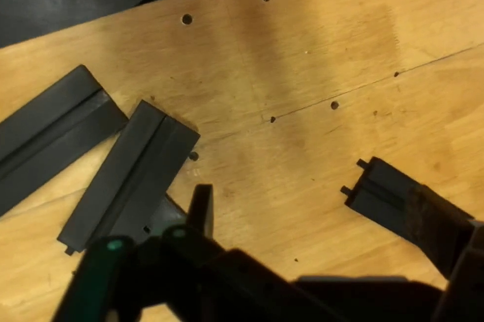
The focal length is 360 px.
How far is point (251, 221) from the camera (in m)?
0.39
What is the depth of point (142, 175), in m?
0.34
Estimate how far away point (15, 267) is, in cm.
34.8
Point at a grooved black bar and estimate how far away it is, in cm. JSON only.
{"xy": [77, 85], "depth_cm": 31.7}
